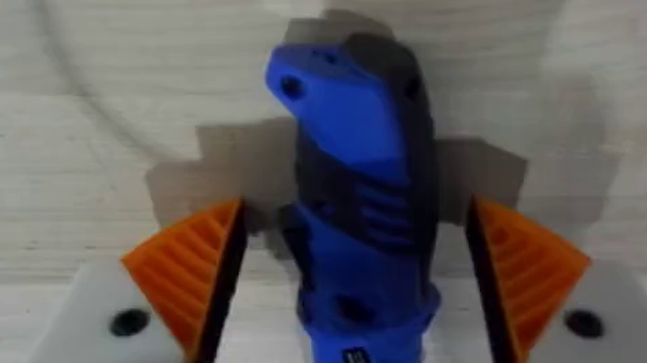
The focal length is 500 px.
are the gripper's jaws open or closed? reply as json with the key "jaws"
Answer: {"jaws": "open"}
Which of the two, the point at <389, 332> or the point near <358, 213>, is further from the camera?
Answer: The point at <389, 332>
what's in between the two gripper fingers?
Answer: a blue and black tool-like object
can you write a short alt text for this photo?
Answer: a blue and black object on a pale wood-look surface, with an orange gripper finger on either side.
